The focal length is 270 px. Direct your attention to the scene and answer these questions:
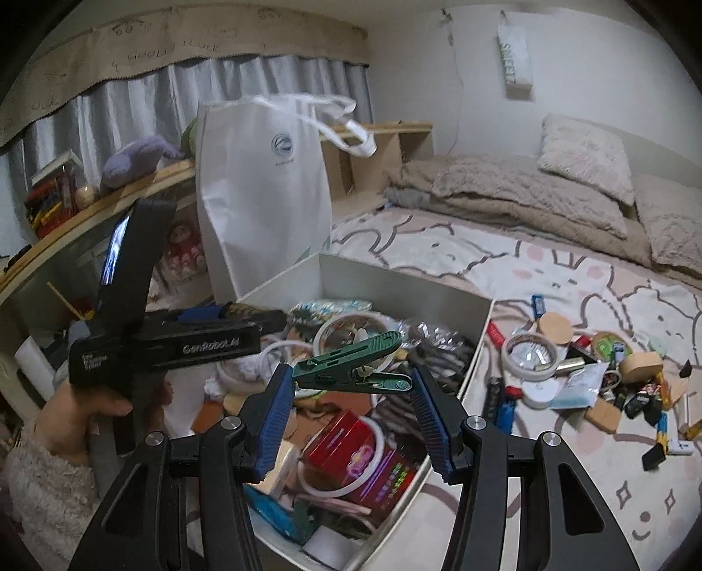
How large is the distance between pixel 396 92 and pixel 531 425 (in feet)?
4.789

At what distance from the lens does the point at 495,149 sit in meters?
0.952

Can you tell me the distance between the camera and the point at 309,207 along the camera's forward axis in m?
0.491

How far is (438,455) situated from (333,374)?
0.172 feet

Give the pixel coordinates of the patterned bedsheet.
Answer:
(596, 457)

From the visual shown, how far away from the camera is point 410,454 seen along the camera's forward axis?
23.1 centimetres

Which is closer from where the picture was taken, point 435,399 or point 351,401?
point 435,399

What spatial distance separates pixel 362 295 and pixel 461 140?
1.095 meters

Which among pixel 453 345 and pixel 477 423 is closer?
pixel 477 423

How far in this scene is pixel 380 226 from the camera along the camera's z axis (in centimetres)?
76.5

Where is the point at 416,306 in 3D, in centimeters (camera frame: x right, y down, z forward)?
(8.3, 0.6, 35.3)

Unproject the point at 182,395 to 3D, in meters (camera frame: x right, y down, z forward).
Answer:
(-0.197, 0.107, 0.253)

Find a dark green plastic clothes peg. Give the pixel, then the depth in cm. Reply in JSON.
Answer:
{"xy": [355, 360], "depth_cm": 10.2}

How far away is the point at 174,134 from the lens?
557 mm

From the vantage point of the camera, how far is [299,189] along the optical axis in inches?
17.29

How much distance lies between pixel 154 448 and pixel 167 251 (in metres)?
0.633

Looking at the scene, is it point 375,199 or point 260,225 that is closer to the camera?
point 260,225

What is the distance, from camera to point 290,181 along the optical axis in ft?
1.347

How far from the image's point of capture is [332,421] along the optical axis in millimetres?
195
